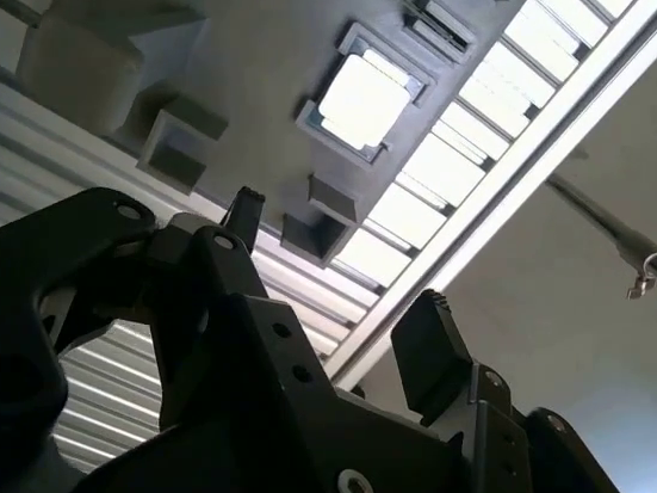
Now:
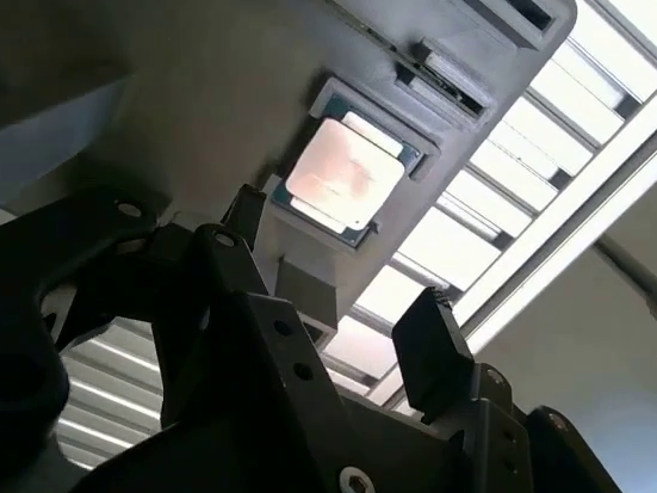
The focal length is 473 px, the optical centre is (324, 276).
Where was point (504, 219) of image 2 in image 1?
[487, 144]
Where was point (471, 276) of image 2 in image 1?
[462, 193]
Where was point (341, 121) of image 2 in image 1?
[362, 56]
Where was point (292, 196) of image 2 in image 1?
[323, 117]
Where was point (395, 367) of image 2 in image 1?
[400, 276]
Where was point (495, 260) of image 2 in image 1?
[481, 180]
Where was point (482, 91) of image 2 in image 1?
[467, 30]
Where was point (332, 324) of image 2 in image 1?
[353, 220]
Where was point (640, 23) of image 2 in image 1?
out of view
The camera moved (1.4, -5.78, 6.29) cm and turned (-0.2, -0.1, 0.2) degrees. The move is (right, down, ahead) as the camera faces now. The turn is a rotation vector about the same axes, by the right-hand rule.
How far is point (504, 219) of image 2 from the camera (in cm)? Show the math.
Match in image 1: (487, 144)
Lens distortion: small
With the camera's turn undone = (487, 144) rotated by (0.2, 0.1, -0.2) degrees = (488, 142)
Parallax in y = 142 - 219 = -77 px
Pixels from centre = 142 - 276 = -134 px
Depth = (focal length · move down - pixels from centre · move ahead) / parallax = (473 · (-5.78) - (-134) · 6.29) / (-77) = (-2733.94 - (-842.86)) / (-77) = -1891.08 / (-77) = 24.6 cm
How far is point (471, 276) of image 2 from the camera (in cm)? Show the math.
Match in image 1: (462, 193)
Lens distortion: small
With the camera's turn undone = (462, 193) rotated by (0.2, 0.1, -0.2) degrees = (463, 191)
Parallax in y = 191 - 276 = -85 px
Pixels from centre = 191 - 276 = -85 px
Depth = (focal length · move down - pixels from centre · move ahead) / parallax = (473 · (-5.78) - (-85) · 6.29) / (-85) = (-2733.94 - (-534.65)) / (-85) = -2199.29 / (-85) = 25.9 cm
